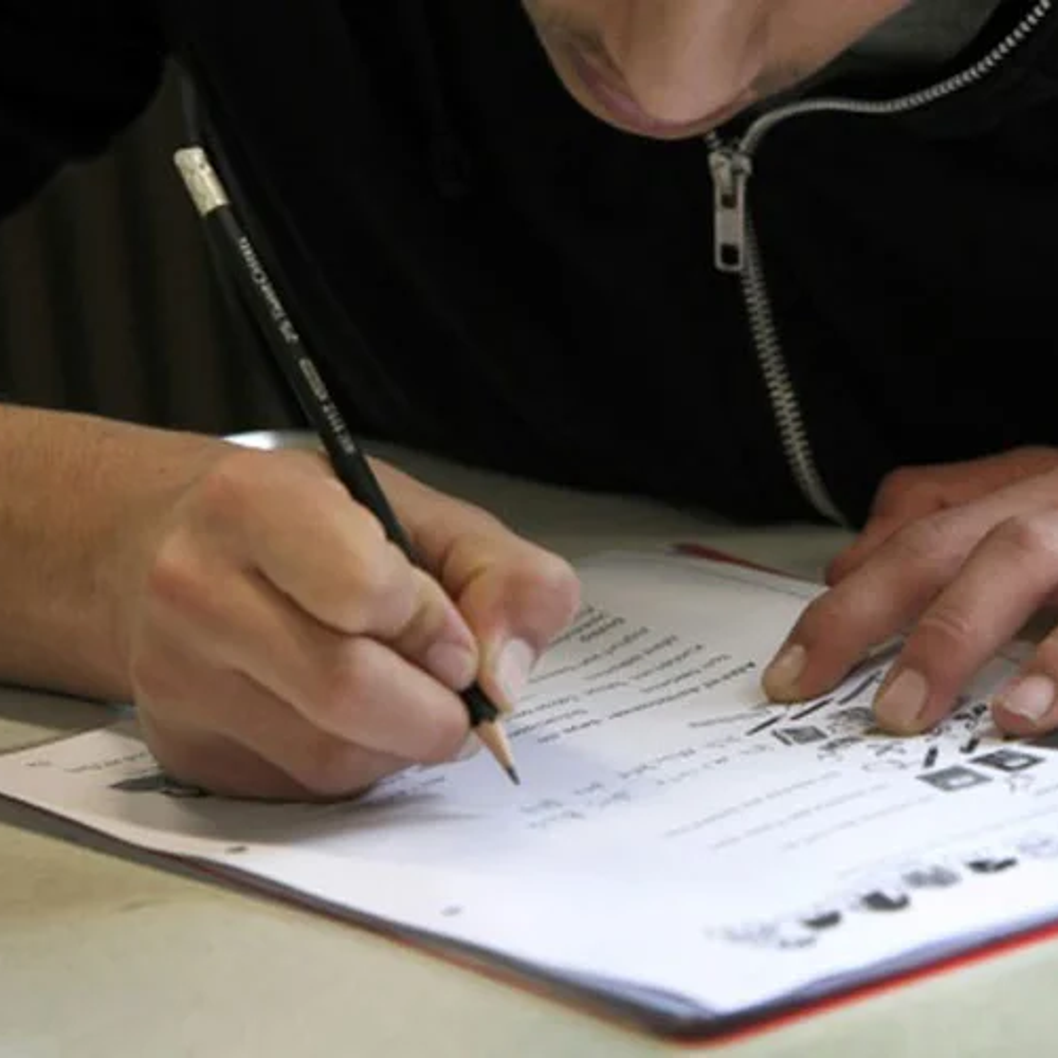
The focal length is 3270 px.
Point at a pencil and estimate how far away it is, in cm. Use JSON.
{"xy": [314, 394], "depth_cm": 77.1}
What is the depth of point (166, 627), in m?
0.73
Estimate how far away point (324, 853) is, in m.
0.71
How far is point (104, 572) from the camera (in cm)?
81.4
